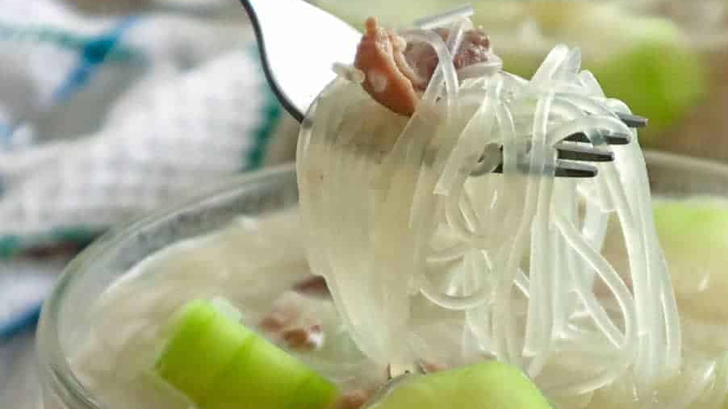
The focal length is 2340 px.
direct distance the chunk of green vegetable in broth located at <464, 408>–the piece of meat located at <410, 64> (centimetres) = 7
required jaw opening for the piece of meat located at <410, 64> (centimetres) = 2
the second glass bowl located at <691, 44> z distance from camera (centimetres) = 55
